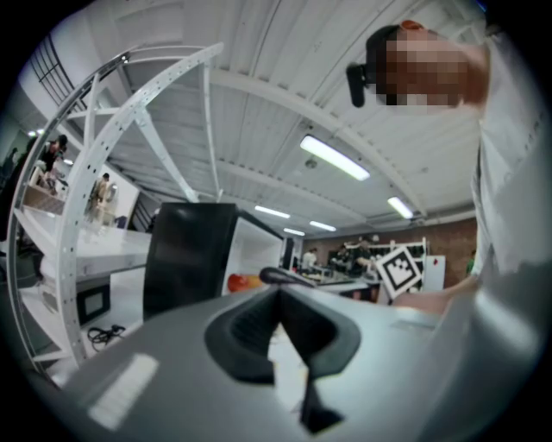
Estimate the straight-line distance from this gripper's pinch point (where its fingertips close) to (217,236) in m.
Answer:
0.192

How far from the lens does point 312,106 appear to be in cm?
121.5

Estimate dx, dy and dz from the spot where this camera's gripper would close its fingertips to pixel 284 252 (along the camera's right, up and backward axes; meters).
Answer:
(0.025, -0.098, -0.506)

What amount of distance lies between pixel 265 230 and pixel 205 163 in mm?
1134

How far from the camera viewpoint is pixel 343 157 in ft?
5.116

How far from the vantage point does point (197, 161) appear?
1.091 meters

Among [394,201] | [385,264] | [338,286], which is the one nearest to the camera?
[385,264]

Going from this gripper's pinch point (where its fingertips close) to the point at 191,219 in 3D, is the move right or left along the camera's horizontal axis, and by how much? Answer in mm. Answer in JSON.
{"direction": "left", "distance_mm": 220}

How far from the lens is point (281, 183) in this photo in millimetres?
3231

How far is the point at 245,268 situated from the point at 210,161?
1.038 metres

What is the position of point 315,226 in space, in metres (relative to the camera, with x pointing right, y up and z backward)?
(1.571, -0.220, -5.267)

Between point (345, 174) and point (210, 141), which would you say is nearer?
point (210, 141)

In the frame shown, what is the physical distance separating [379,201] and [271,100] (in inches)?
138.39

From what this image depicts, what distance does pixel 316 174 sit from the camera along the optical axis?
2.665 m

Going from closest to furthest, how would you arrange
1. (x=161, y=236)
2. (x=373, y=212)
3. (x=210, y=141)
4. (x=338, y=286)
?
(x=338, y=286)
(x=161, y=236)
(x=210, y=141)
(x=373, y=212)

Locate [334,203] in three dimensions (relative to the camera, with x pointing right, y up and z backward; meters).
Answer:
(1.712, 0.545, -3.711)

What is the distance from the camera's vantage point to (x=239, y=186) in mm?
3826

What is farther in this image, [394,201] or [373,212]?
[373,212]

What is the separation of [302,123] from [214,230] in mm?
1991

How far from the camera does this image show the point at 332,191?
10.388 ft

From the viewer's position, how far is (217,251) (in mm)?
242

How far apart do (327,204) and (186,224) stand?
380.8cm

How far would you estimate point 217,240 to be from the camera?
0.248 meters

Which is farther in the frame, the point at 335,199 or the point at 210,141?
the point at 335,199

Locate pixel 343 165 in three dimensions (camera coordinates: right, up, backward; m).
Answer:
(0.967, 0.820, -1.691)

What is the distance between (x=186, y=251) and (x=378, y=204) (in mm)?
4256

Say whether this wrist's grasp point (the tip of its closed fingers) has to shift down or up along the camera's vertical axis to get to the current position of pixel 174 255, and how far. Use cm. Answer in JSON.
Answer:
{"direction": "down", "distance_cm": 3.5}
